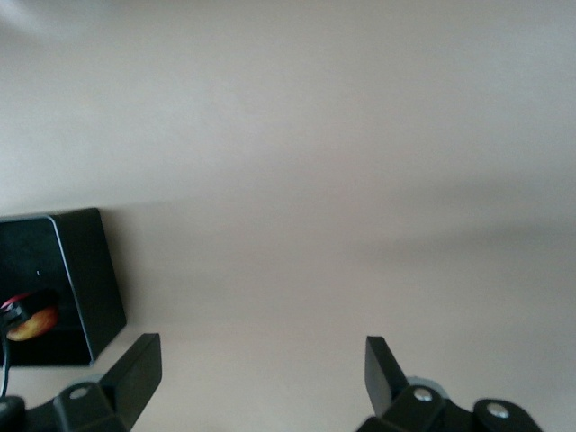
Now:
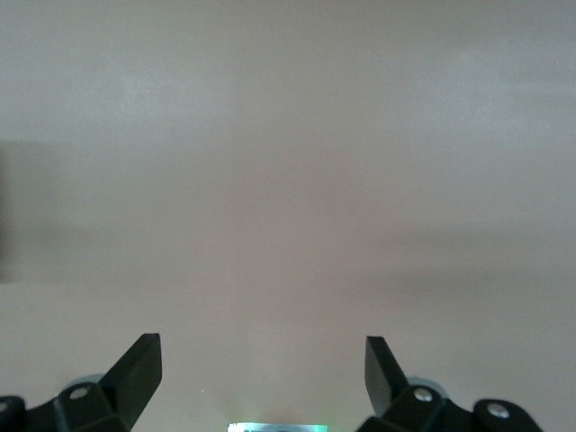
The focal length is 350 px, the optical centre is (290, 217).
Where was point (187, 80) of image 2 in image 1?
[314, 106]
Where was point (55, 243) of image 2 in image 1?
[192, 300]
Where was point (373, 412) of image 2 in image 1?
on the gripper
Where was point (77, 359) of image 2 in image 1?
[227, 414]
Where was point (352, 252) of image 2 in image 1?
[533, 275]
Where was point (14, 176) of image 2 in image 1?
[146, 237]
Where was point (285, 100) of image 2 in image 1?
[433, 108]
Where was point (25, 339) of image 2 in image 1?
[175, 396]
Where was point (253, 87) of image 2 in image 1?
[392, 100]
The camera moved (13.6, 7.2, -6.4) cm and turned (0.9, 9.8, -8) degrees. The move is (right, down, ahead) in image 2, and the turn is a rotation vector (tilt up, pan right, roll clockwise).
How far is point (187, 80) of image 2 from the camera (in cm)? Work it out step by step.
In image 1: (314, 106)
Lens distortion: small
Without the rotation = (314, 106) rotated by (-0.9, -9.8, 8) degrees = (269, 112)
Shift in x = 269 − 187 = 82 px
Pixels from centre = 269 − 290 = -21 px
Depth = (focal length × move right − pixels from centre × move ahead) / shift = (350 × 13.6 − (-21) × (-6.4)) / 82 = (4760 − 134.4) / 82 = 4625.6 / 82 = 56.4 cm
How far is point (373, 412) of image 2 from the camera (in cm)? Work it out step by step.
In image 1: it moves with the camera, so can't triangulate
Depth by eye ≈ 66.4 cm
